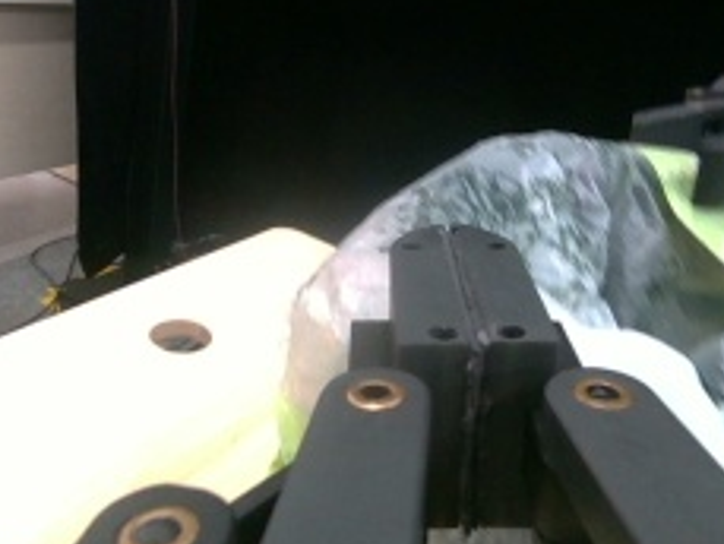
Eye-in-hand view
> Taking point (245, 381) as the closer one, how much farther is point (55, 200)?
about 138.5 centimetres
> Point (105, 216) nearer to the lens than point (428, 264)? (yes/no)
no
> Point (245, 381) is how far from point (485, 52)?
about 98.2 centimetres
> From where the camera stands, is point (371, 520) or point (485, 52) closer?
point (371, 520)
> Point (633, 476) is how far from the camera?
about 5.9 centimetres
> Measure how far point (105, 216) and point (55, 200) are from each other.
about 39.0 centimetres
